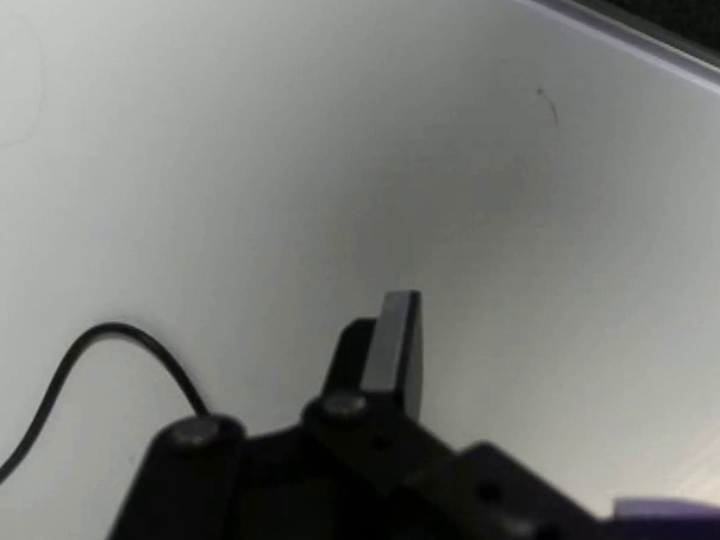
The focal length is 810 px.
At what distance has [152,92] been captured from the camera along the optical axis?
1.578ft

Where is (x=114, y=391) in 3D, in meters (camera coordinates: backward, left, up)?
(-0.560, 0.155, -0.077)

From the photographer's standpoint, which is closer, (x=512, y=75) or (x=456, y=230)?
(x=512, y=75)

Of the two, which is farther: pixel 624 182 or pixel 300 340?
pixel 300 340

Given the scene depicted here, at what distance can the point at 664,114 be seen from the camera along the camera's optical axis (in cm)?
39.4

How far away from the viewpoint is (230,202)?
488 millimetres

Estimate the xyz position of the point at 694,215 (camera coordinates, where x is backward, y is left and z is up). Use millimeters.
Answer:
(-405, -174, 28)

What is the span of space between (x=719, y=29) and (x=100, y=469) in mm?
1083

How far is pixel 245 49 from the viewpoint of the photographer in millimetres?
455

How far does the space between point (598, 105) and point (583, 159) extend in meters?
0.030

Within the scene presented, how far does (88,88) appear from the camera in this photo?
49.3 cm

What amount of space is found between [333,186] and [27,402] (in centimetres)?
27.1

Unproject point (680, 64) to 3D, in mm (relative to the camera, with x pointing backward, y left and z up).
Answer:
(-386, -160, 103)

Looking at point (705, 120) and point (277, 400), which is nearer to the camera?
point (705, 120)

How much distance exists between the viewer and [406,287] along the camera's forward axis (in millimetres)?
470

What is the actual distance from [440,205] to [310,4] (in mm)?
128

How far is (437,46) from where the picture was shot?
1.378 ft

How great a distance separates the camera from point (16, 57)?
0.502 metres

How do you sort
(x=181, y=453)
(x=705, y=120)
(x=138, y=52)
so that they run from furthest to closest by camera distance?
(x=138, y=52), (x=705, y=120), (x=181, y=453)

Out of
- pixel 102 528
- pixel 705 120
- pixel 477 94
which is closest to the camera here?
pixel 705 120

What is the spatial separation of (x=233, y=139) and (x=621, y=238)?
224 mm

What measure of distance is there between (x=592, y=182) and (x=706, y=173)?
0.059 metres

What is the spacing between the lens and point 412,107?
435 millimetres
